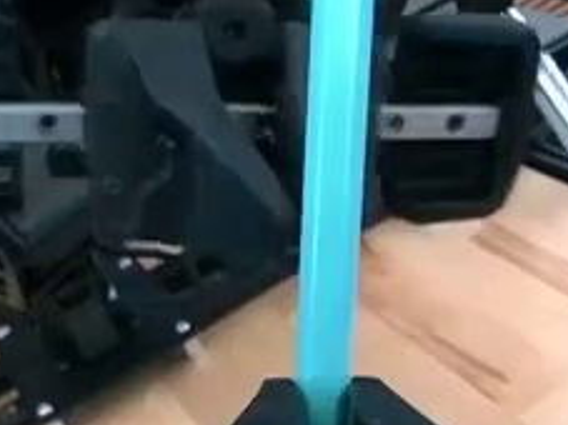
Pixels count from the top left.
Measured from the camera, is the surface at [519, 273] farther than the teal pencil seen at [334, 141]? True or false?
true
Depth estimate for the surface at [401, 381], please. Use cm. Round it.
That's 49 cm.
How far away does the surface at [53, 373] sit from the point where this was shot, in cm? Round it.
Looks like 54 cm.
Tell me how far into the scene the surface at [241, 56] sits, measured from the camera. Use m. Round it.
The surface at [241, 56] sits about 0.24 m away.
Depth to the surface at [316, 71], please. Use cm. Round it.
10 cm, roughly.
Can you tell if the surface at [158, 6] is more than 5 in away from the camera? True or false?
true
